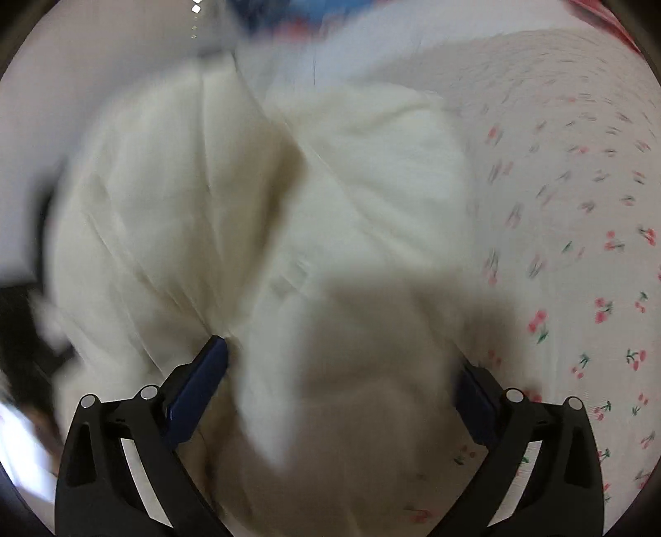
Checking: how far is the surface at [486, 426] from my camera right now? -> 0.057 m.
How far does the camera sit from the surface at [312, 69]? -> 0.437 m.
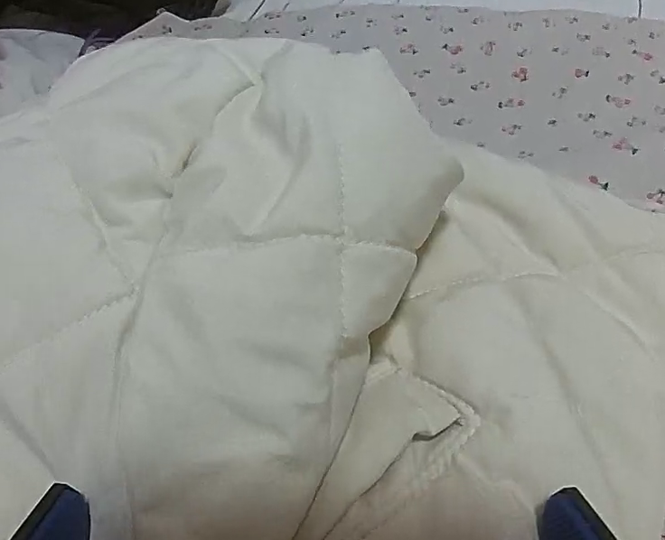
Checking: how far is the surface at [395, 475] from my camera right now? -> 0.109 m.
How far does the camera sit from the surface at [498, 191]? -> 0.169 m.
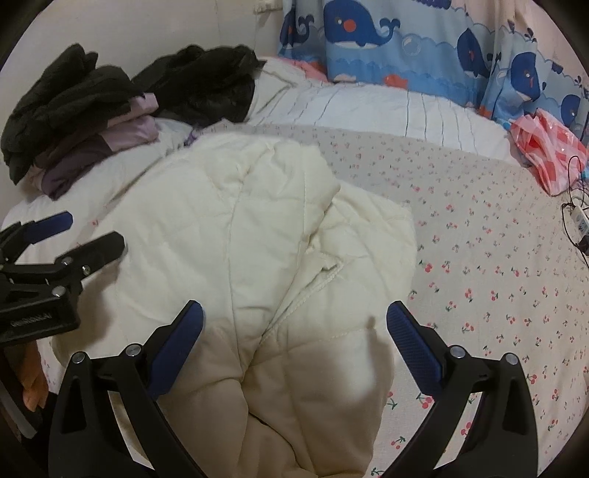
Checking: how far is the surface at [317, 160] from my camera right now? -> 0.171 m.
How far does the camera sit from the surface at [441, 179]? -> 0.331 m.
